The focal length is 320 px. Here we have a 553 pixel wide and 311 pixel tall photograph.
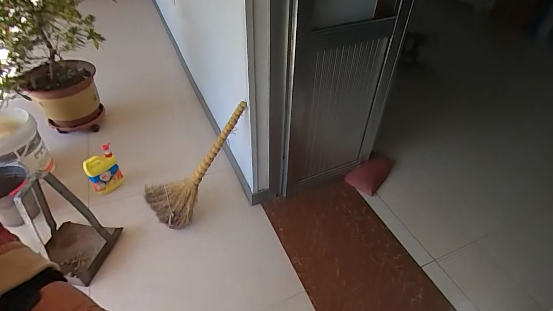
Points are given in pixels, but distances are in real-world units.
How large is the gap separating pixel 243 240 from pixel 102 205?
758 millimetres

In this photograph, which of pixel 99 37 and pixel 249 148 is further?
pixel 99 37

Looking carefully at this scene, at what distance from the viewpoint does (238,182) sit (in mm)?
1709

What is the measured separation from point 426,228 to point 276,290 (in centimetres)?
84.2

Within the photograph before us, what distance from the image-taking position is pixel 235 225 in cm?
159.2

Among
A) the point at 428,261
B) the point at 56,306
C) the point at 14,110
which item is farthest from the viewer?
the point at 14,110

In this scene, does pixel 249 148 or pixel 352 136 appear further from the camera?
pixel 352 136

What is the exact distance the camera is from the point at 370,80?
4.946ft

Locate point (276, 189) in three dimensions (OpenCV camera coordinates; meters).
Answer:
(-0.001, 0.186, 1.727)

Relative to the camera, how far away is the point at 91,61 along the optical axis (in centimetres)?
203.4

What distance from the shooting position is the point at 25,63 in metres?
1.712

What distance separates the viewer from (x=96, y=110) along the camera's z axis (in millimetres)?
2152

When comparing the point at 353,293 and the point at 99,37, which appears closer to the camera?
the point at 353,293

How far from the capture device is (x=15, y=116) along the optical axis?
1.659 metres

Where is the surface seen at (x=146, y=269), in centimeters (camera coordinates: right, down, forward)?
(-57.9, 50.9, 140.7)

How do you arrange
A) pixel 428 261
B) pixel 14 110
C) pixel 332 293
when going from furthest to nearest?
pixel 14 110 → pixel 428 261 → pixel 332 293

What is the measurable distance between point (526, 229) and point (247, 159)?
4.637 feet

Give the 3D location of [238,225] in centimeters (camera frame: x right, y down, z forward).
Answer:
(-19.1, 35.2, 159.6)

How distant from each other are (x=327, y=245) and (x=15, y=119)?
1733 mm

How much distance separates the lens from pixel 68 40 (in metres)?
1.778

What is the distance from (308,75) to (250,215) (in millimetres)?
775

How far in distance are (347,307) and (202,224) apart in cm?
78.1

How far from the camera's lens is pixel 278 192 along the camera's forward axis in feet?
5.744
